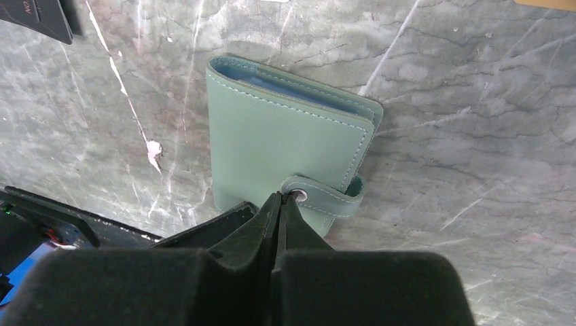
The depth of pixel (152,261) is 3.2 cm.
Measured from the camera, pixel (521,121) is 11.0 cm away.
Pixel (128,204) and pixel (280,223) sit about 22.7 cm from each other.
Relative to the camera, pixel (128,204) is deeper than pixel (558,138) by 16.2 cm.
The depth of pixel (280,223) is 10.1 cm.
The distance between the lens and pixel (115,171) is 23.9 cm.
